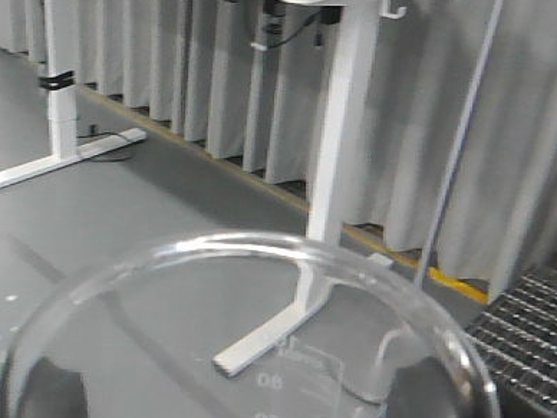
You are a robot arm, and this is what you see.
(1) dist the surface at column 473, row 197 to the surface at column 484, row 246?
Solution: 0.5 feet
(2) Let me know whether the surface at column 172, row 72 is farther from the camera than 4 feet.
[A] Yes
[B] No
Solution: A
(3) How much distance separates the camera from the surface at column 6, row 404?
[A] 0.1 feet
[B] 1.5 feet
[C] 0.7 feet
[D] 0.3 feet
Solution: D
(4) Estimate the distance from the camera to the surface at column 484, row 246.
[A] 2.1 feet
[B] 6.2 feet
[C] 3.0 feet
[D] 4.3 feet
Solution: B
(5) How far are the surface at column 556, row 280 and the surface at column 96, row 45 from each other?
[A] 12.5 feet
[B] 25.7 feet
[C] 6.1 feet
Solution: C
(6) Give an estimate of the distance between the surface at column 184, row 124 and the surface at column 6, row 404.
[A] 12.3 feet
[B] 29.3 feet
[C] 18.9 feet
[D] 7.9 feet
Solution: D
